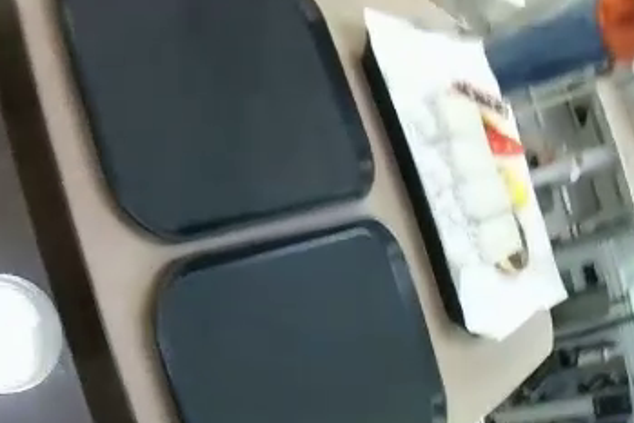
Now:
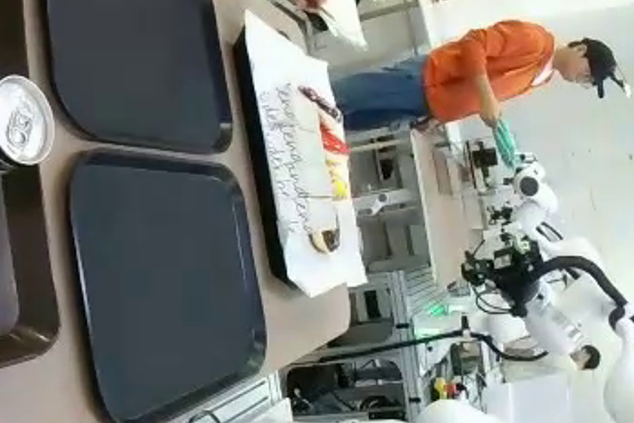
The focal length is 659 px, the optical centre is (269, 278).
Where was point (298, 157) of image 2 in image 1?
[461, 176]
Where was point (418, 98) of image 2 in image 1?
[596, 43]
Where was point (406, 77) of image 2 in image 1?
[579, 21]
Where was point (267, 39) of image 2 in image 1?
[401, 37]
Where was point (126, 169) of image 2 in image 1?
[235, 263]
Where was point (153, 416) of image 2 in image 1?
out of view
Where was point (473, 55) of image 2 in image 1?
out of view
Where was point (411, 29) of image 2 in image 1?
out of view
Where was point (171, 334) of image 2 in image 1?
out of view
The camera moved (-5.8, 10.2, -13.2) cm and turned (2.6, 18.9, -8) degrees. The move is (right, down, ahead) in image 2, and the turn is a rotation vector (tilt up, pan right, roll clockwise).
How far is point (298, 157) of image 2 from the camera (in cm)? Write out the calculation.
Match in image 1: (461, 176)
Lens distortion: too large to triangulate
Estimated depth ≈ 93.1 cm
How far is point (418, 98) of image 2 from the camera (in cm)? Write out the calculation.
Match in image 1: (596, 43)
Lens distortion: too large to triangulate
Estimated depth ≈ 255.8 cm
